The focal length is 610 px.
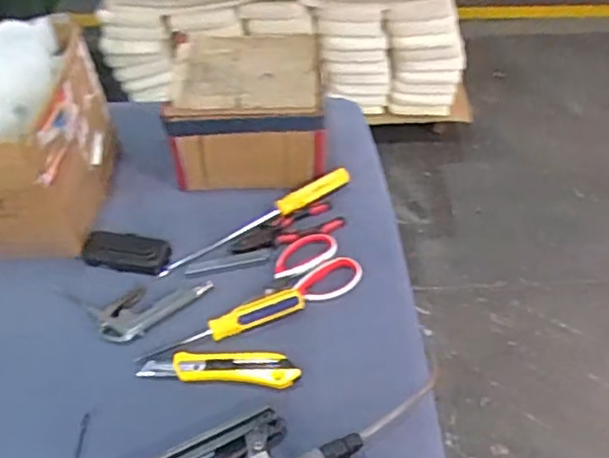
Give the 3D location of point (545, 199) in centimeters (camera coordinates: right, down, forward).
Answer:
(76.4, -9.3, 193.9)

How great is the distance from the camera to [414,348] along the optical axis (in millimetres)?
693

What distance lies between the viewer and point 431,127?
2142 mm

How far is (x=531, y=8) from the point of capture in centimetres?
267.1

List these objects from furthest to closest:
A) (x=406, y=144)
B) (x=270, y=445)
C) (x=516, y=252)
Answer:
1. (x=406, y=144)
2. (x=516, y=252)
3. (x=270, y=445)

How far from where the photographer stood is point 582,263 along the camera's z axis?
174.9 cm

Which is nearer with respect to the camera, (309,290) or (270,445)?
(270,445)

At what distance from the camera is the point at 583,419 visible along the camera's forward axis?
4.727ft

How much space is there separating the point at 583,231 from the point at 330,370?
140.8 centimetres

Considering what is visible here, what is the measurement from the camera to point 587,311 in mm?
1643

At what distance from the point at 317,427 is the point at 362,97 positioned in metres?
1.631

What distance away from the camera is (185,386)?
658mm

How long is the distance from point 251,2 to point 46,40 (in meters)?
1.206

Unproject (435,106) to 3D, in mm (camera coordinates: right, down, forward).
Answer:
(445, -413, 2091)

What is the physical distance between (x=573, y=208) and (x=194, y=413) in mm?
1591

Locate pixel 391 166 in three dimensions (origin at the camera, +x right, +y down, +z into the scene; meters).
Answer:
(0.300, -0.214, 2.101)

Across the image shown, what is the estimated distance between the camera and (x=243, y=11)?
1.925 meters

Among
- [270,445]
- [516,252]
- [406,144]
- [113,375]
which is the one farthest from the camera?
[406,144]

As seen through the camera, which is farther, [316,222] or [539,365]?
[539,365]

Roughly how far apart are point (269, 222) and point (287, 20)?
4.240 feet

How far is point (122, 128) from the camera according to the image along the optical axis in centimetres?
109.1

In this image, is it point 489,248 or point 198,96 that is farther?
point 489,248

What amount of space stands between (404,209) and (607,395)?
0.802m
